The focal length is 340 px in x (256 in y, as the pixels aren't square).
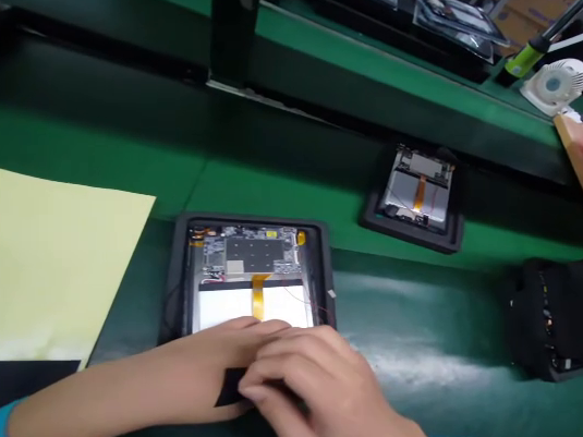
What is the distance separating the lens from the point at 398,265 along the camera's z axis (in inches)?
16.99

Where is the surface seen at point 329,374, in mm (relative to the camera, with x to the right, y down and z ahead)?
(20, 123, 191)

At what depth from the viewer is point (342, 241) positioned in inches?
17.32

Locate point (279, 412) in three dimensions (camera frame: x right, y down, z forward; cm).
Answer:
(-0.9, 15.3, 19.5)

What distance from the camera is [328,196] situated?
477 millimetres

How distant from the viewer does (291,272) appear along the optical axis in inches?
14.73

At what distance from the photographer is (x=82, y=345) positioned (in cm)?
32.0

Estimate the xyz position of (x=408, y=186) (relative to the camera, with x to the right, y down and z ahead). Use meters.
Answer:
(0.178, -0.067, 0.508)

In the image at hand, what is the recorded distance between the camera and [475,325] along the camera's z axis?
1.298 ft

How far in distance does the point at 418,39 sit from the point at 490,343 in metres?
0.841

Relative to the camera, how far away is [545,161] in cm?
75.3

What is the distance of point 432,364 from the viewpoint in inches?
13.97

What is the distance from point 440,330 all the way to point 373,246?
17.0cm

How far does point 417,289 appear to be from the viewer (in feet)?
1.345
